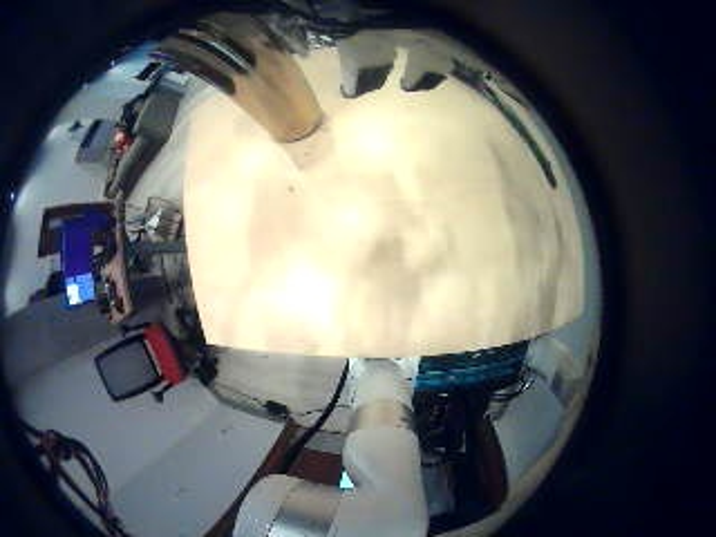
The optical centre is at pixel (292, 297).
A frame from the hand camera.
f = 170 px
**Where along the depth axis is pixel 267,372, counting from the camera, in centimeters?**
130.8 cm.

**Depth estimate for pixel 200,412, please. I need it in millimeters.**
1289 mm.

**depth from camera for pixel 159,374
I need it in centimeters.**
114.5 cm.

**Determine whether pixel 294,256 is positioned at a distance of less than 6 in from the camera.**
No.

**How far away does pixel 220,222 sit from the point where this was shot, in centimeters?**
32.1 cm.

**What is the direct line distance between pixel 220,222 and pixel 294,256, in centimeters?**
18.8 cm.

